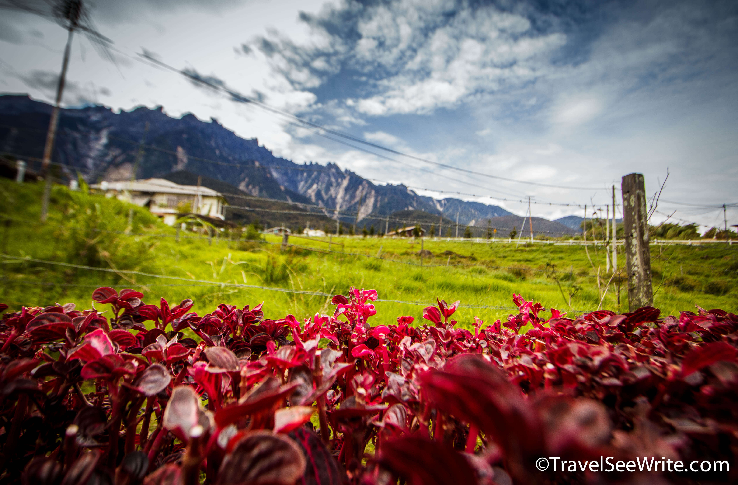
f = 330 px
What distance separates the weathered wooden post at column 636, row 241 from the camera?
Answer:
Around 2.51 m
